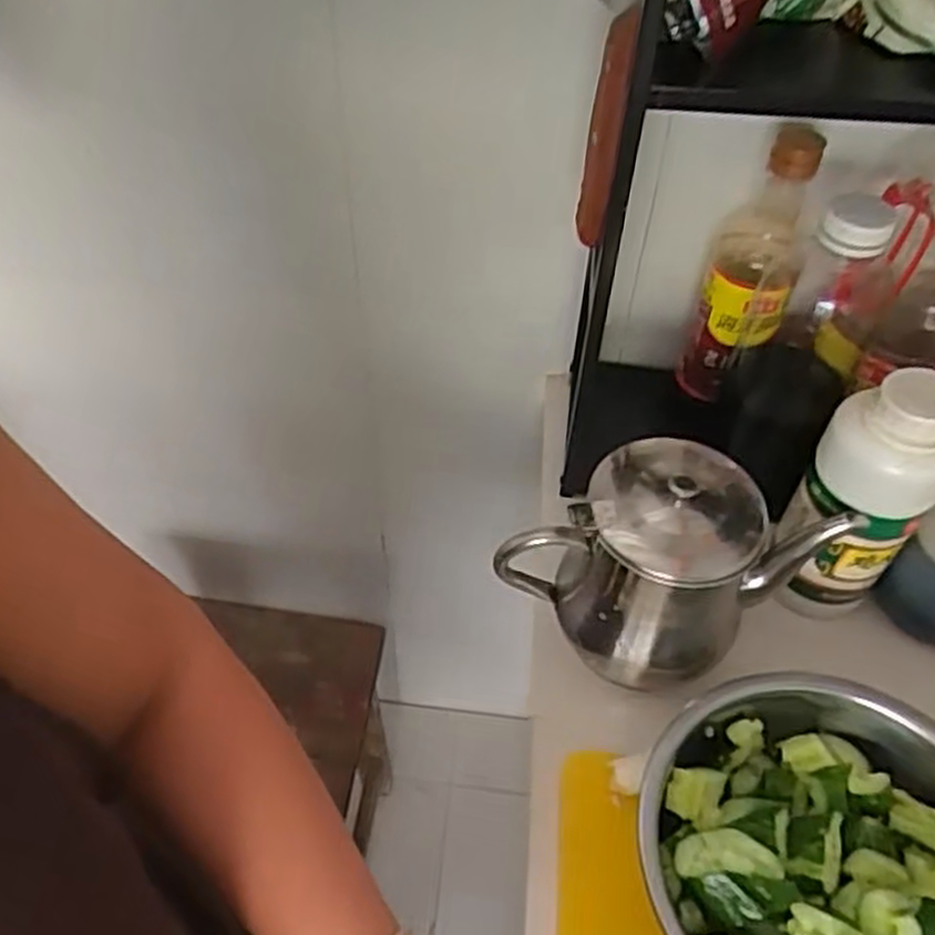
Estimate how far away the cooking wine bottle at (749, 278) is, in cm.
61.8
